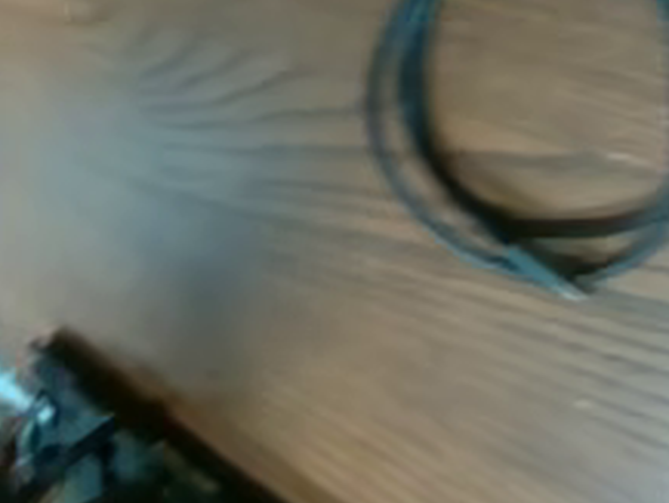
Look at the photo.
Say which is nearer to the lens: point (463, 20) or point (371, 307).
point (463, 20)
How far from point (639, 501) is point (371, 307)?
0.12 metres
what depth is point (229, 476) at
0.48 metres
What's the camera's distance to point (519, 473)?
0.36 metres
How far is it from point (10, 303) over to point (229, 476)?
0.22 metres
